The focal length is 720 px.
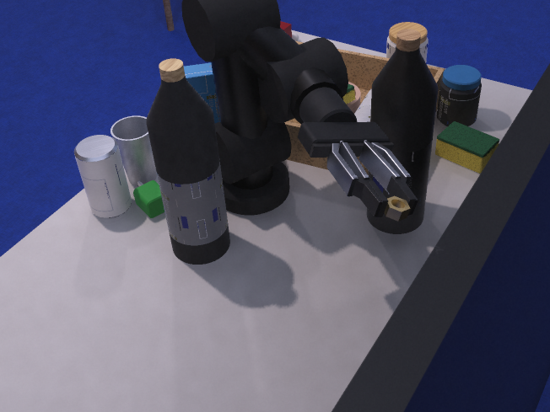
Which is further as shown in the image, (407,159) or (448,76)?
(448,76)

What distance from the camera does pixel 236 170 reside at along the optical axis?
3.478ft

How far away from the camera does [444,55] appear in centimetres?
271.2

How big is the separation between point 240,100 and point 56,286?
0.38 meters

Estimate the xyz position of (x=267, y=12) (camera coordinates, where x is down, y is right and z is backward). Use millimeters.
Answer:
(-259, -10, -951)

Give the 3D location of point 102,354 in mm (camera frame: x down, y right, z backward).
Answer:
(195, -226, -944)

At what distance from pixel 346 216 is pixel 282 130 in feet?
0.55

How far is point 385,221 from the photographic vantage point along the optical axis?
1070 mm

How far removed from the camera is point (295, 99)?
950 millimetres

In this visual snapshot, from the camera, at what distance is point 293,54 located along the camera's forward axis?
97.5cm

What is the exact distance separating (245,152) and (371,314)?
29.8cm

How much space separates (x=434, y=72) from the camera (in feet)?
4.22

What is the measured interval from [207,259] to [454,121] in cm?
49.2

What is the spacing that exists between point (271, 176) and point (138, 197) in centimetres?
21.1

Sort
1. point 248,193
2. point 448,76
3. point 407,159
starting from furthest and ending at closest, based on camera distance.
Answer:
1. point 448,76
2. point 248,193
3. point 407,159

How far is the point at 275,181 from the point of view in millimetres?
1134

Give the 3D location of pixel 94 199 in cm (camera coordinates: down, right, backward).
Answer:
(-1.1, -28.1, -111.5)

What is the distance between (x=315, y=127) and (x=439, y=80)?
47.2 cm

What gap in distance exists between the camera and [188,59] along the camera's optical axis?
278.9 cm

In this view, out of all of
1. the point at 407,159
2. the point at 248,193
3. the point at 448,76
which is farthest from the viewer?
the point at 448,76

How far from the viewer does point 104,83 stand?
2.69m

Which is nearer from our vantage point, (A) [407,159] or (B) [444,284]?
(B) [444,284]

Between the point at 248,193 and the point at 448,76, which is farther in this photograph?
the point at 448,76
